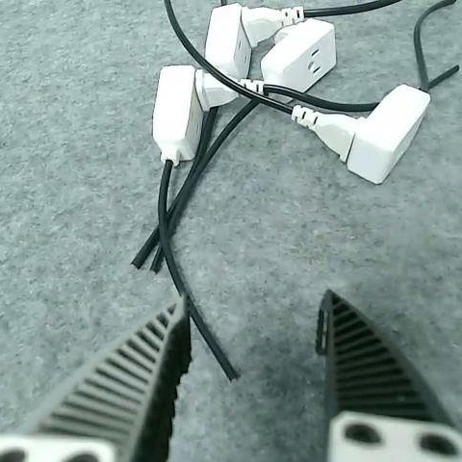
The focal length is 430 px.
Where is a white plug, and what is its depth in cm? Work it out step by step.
Pixel: (177, 111)
Edges: (174, 162), (182, 66)
Span in pixels = √((182 − 174)² + (162 − 66)²) = 96 px
Actual span ≈ 5.7 cm
Distance from the camera = focal length × actual span ÷ span in pixels = 430 × 5.7 ÷ 96 = 25.5 cm
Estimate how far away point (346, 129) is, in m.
0.219
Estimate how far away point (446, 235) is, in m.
0.209
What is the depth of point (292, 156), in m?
0.249
